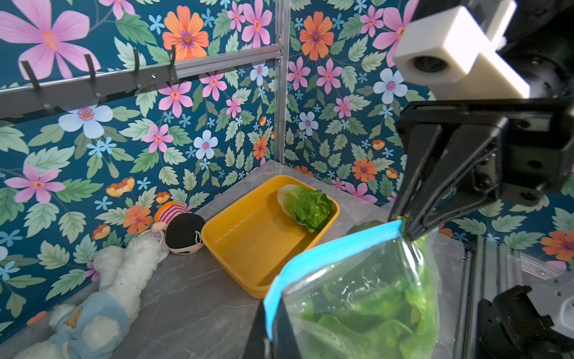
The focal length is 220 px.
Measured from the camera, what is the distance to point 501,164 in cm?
15.7

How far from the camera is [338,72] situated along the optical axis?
28.00 inches

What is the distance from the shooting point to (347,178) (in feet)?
2.809

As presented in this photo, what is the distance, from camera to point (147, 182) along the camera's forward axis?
1.802 ft

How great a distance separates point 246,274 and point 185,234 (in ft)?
0.585

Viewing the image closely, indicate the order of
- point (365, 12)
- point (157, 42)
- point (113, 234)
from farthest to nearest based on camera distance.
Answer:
1. point (365, 12)
2. point (113, 234)
3. point (157, 42)

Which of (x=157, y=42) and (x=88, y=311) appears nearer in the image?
(x=88, y=311)

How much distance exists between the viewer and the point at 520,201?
16.5cm

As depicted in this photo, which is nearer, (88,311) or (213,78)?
(88,311)

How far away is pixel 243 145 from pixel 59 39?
20.10 inches

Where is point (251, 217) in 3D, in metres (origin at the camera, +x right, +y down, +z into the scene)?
(-0.114, 0.112, 0.674)

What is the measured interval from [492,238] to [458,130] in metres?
0.708

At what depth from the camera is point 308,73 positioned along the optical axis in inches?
30.38

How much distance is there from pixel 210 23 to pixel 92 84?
1.023 ft

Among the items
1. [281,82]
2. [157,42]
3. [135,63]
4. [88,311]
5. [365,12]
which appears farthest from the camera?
[281,82]

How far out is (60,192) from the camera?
1.346 feet

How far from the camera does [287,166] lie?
940 millimetres

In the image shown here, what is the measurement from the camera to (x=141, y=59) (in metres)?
0.456

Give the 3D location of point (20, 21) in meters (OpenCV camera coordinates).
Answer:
(-0.405, -0.225, 0.312)

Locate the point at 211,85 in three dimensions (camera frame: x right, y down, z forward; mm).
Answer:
(-219, -251, 614)

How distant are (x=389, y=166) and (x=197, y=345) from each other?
27.74 inches
